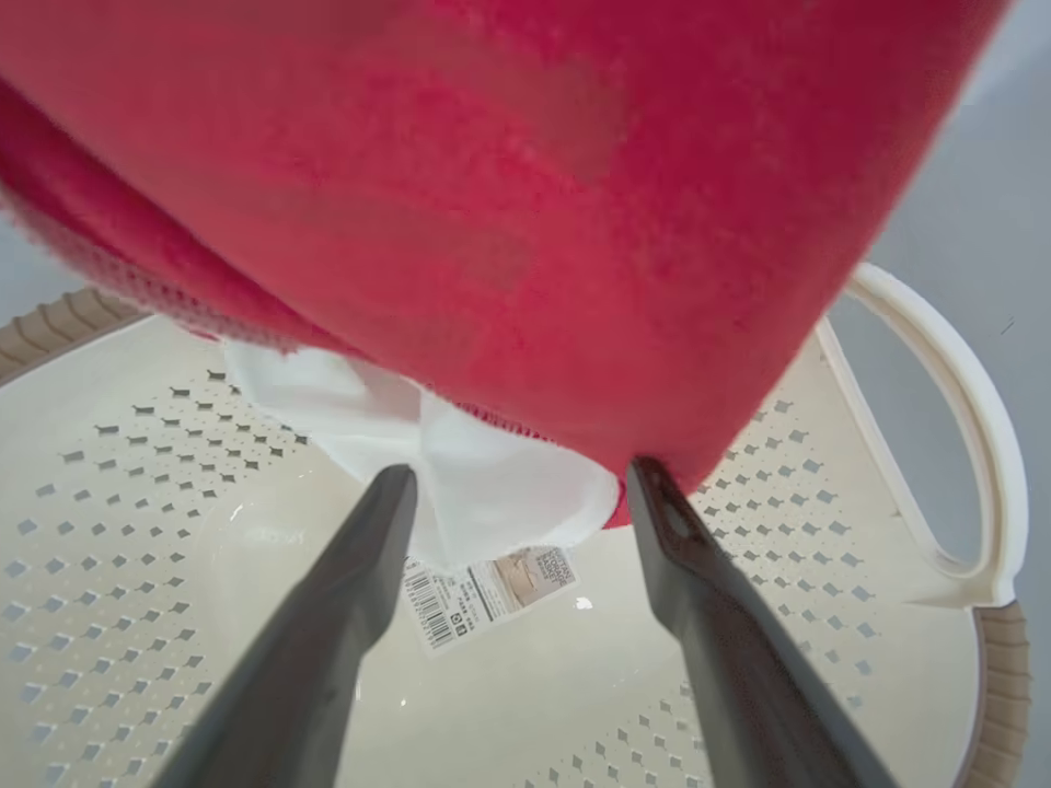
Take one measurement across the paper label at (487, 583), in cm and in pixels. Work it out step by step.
True span ≈ 7.0 cm
Opposite edges: (415, 611), (564, 554)
Span in the image = √((564 - 415)² + (611 - 554)²) = 160 px
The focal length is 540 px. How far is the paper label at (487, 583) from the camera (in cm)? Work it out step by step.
Distance from the camera = focal length · true span / span in the image = 540 · 7.0 / 160 = 23.6 cm
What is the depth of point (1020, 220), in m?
0.331
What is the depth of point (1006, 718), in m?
0.129
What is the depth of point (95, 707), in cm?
17.1
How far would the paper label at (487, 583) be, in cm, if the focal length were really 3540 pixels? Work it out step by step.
Distance from the camera = focal length · true span / span in the image = 3540 · 7.0 / 160 = 154.9 cm
